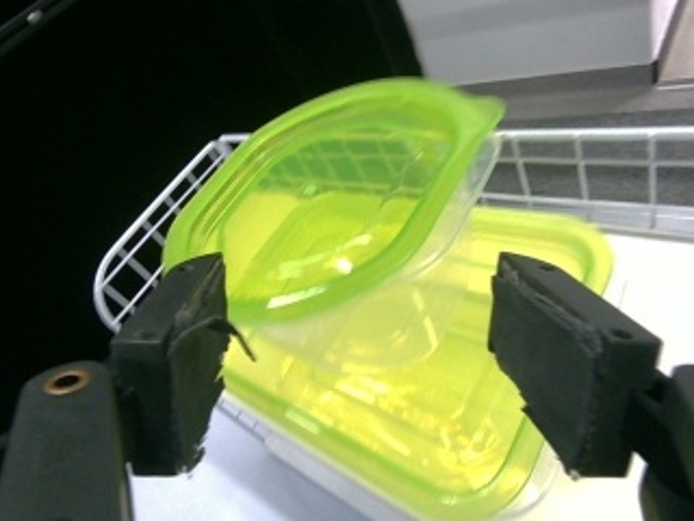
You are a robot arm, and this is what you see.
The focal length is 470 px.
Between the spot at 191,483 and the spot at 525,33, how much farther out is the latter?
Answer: 44.2 inches
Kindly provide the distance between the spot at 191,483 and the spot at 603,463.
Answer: 19.0 inches
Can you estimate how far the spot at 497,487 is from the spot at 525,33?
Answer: 69.6 inches
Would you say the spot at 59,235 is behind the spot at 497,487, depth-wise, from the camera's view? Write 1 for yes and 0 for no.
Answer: 1
